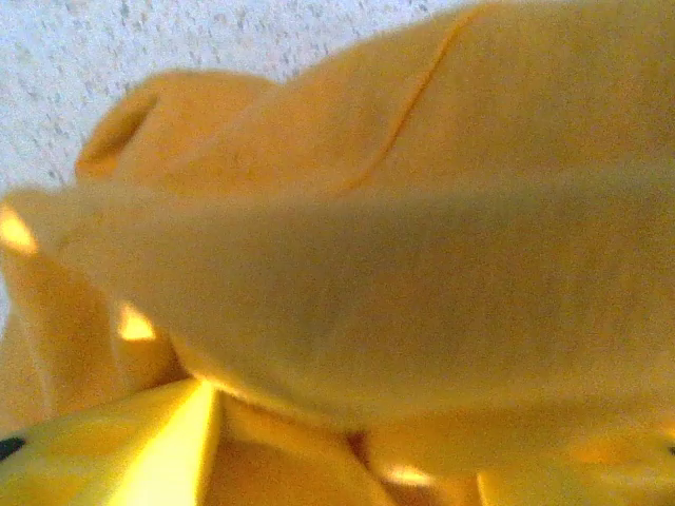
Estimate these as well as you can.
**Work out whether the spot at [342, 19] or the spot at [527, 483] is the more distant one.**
spot at [342, 19]

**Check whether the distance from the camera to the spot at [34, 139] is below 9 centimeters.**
No.

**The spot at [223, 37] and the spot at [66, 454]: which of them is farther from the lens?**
spot at [223, 37]

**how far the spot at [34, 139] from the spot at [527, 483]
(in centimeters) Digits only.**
21.8

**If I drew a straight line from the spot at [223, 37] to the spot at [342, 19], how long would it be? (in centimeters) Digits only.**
6.3

